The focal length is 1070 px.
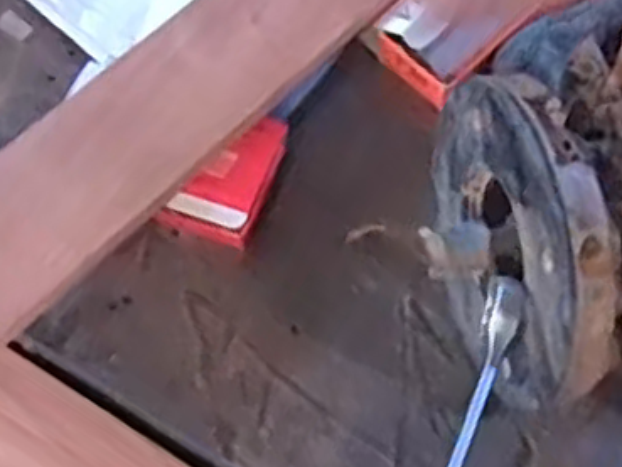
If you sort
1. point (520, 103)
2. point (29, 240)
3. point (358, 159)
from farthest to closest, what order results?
point (358, 159)
point (29, 240)
point (520, 103)

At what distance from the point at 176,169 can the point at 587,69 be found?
0.728 ft

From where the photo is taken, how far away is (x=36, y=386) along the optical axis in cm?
60.4

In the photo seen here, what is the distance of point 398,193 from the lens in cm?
61.7

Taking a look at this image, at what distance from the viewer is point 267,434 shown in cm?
56.9

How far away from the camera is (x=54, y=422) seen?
1.963 ft

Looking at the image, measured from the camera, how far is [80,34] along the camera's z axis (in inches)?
25.48

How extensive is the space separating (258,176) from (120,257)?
88 millimetres

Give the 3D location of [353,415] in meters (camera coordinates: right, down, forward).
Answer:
(0.022, 0.094, 0.571)

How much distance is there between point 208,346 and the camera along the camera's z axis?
0.588 meters

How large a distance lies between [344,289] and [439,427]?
9.1cm

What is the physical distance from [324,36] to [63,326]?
0.709 feet

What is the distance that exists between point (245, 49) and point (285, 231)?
0.106 metres

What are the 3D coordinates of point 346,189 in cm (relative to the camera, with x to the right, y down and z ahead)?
(2.1, -2.6, 62.1)

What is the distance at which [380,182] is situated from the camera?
24.44 inches

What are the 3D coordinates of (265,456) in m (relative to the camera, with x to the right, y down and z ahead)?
(-0.023, 0.113, 0.565)

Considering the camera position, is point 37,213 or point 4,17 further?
point 4,17

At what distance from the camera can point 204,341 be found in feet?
1.930

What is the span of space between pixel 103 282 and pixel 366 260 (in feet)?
0.475

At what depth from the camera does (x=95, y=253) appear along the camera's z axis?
561 millimetres

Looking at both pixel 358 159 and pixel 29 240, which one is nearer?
pixel 29 240

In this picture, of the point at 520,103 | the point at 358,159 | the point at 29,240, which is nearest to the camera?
the point at 520,103

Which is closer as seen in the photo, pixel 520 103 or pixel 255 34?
pixel 520 103
